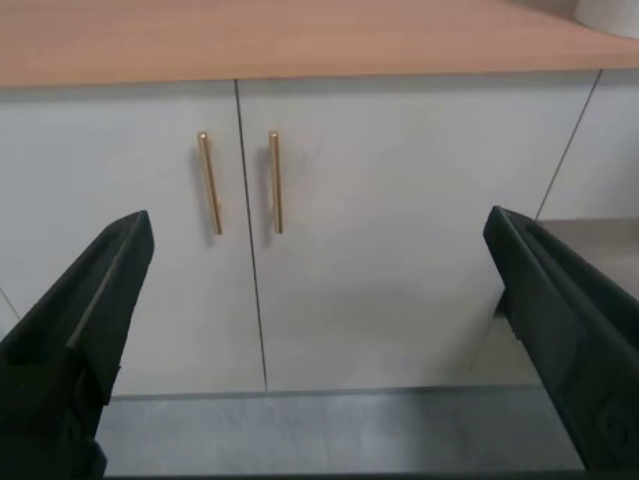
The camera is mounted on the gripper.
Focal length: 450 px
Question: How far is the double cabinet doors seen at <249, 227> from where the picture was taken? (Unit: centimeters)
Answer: Looks like 55 centimeters.

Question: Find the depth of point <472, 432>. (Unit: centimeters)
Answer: Somewhere near 89 centimeters.

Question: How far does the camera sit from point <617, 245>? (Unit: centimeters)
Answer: Its depth is about 76 centimeters.

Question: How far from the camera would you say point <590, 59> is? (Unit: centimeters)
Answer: Looks like 43 centimeters.

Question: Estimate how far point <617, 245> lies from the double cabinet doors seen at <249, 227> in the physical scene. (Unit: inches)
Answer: Somewhere around 24 inches.

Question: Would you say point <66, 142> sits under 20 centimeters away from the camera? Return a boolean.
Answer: false

